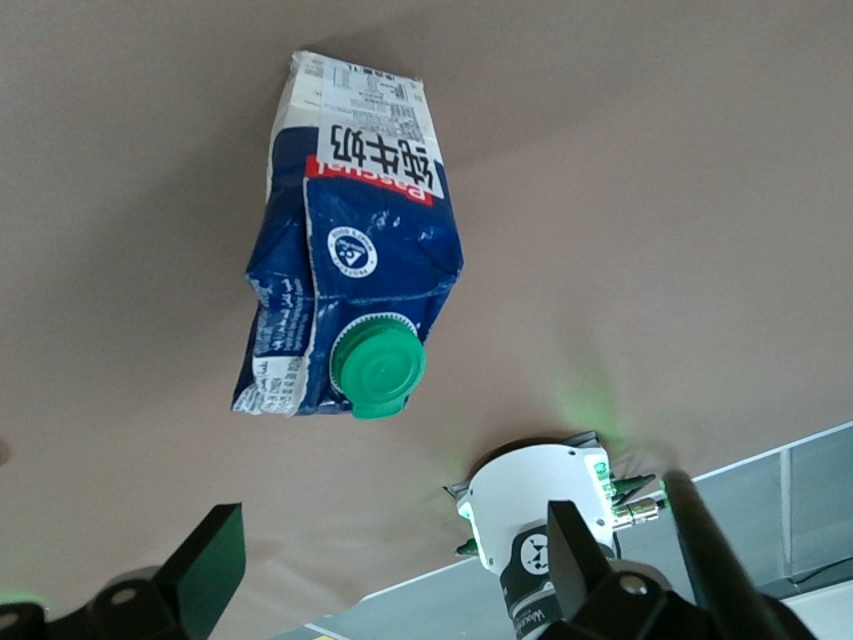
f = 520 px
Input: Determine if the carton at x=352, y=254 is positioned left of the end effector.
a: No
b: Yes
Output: b
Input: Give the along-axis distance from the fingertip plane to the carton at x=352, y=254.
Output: 0.9 centimetres
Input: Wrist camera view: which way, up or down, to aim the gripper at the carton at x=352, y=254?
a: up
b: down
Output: a
